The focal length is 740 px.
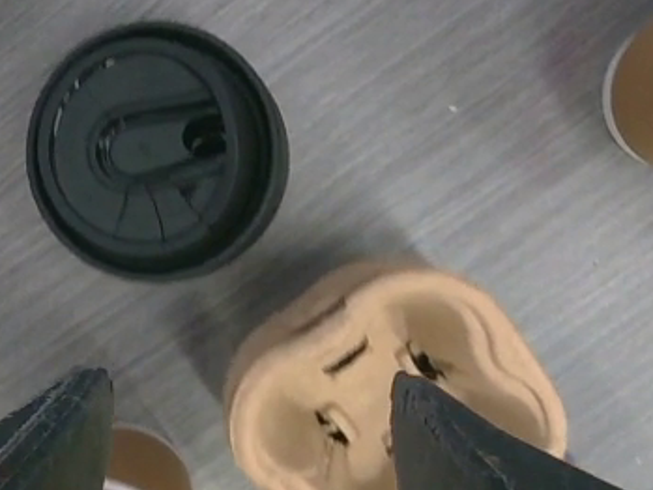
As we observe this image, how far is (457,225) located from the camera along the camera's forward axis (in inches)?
12.80

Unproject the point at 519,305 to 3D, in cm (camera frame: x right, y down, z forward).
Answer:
(8.5, 2.7, 33.3)

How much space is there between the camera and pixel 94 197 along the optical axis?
237 mm

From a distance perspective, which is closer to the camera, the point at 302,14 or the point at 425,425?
the point at 425,425

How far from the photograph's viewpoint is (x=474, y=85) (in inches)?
12.57

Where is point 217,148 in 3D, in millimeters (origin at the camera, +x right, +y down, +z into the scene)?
(-35, -31, 239)

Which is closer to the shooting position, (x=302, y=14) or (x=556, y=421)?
(x=556, y=421)

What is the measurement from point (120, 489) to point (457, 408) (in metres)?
0.146

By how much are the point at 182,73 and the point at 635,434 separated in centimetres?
26.1

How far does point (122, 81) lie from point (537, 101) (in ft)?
0.583

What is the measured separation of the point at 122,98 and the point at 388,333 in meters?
0.132

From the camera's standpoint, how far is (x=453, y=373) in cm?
27.9

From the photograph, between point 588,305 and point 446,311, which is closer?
point 446,311

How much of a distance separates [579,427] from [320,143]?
176mm

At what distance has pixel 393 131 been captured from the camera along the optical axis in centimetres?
31.7

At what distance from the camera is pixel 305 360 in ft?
0.798

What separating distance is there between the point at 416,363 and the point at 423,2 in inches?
5.83

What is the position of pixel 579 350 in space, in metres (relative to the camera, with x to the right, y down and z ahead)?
(0.113, 0.048, 0.338)

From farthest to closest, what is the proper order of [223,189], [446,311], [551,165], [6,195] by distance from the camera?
[551,165]
[6,195]
[446,311]
[223,189]

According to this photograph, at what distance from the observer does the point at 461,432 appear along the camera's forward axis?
10.6 cm

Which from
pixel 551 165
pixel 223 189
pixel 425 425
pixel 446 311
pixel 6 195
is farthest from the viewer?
pixel 551 165

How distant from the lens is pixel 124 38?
243mm

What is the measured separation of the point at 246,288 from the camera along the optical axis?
12.47 inches
